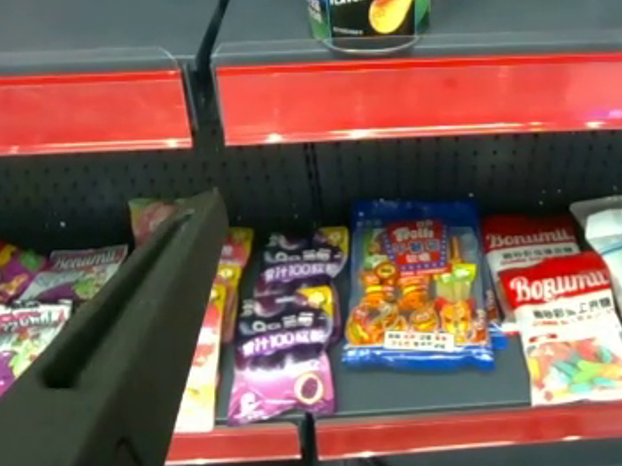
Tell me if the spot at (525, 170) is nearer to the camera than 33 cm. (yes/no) no
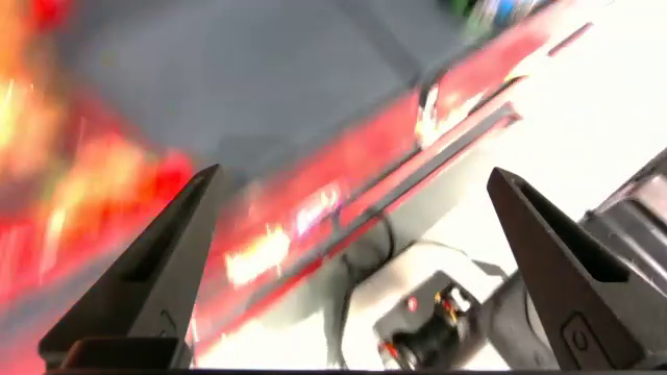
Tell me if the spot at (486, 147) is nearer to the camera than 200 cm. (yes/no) yes
